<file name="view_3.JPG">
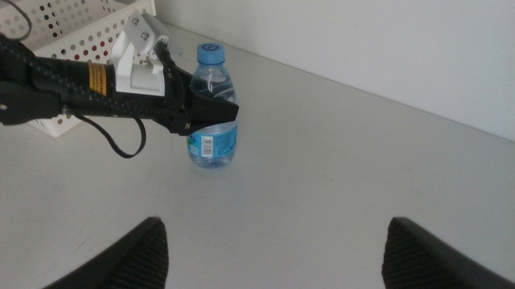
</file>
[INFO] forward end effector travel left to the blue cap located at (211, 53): 30 cm
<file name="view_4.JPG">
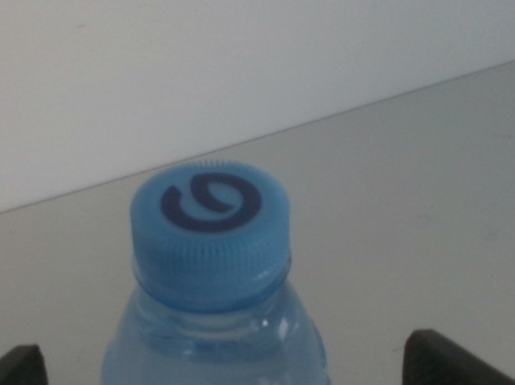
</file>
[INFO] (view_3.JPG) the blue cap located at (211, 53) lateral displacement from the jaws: 6 cm to the left
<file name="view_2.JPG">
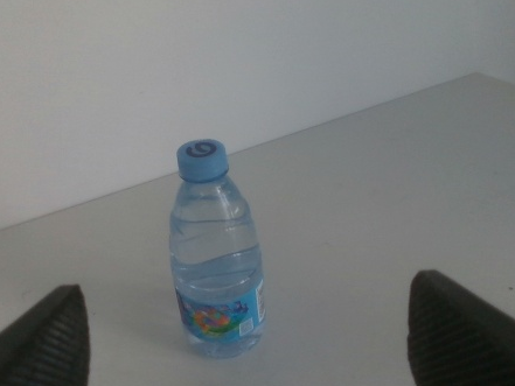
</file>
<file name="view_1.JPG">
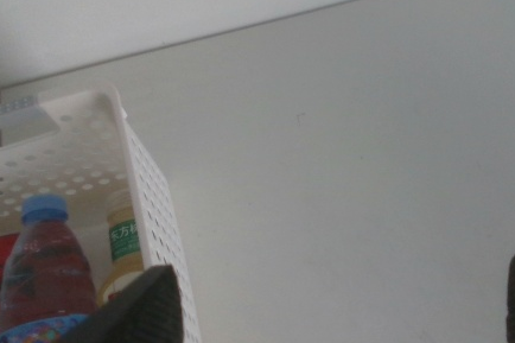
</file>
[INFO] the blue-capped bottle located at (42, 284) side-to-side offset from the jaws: 20 cm to the left
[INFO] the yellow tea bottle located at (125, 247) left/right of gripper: Left
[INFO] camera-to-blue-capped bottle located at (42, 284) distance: 36 cm
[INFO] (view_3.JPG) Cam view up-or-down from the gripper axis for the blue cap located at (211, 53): Up
